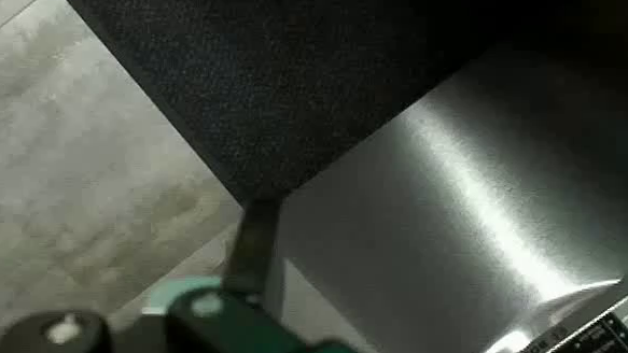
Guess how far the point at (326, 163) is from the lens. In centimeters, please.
113.6cm

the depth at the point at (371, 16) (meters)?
1.072m

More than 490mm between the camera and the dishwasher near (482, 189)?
yep

